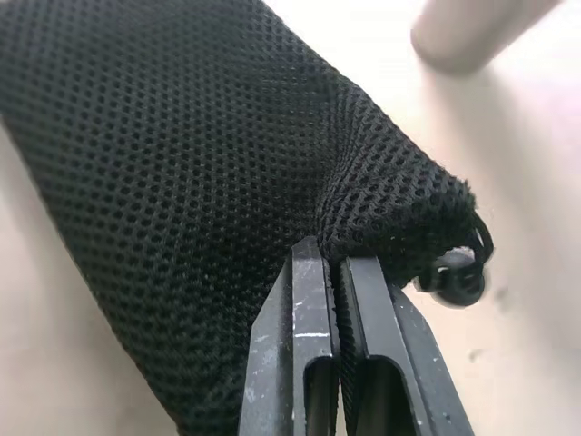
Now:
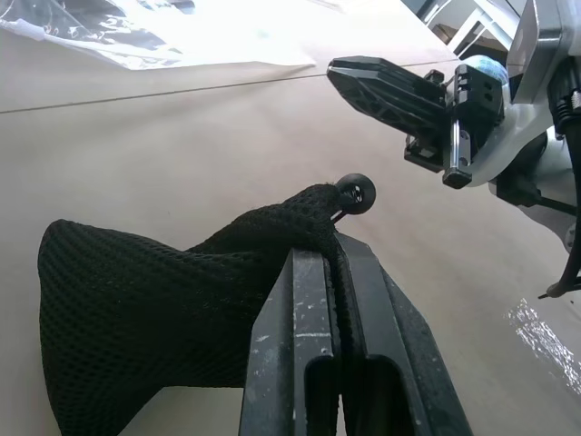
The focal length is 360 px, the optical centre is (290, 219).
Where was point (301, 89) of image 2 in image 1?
out of view
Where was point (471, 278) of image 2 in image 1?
out of view
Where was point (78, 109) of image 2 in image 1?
out of view
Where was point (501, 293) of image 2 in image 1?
out of view
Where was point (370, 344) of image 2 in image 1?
on the gripper
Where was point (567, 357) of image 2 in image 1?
out of view
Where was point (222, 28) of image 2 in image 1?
out of view
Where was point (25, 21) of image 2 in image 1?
out of view
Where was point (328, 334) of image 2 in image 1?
on the gripper
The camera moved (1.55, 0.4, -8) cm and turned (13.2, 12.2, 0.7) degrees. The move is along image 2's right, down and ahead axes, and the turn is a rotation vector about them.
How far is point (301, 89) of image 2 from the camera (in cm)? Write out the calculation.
Same point in image 1: out of view, so can't triangulate
Depth ≈ 34.7 cm
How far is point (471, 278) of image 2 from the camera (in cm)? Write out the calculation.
Same point in image 1: out of view, so can't triangulate
Depth ≈ 30.8 cm
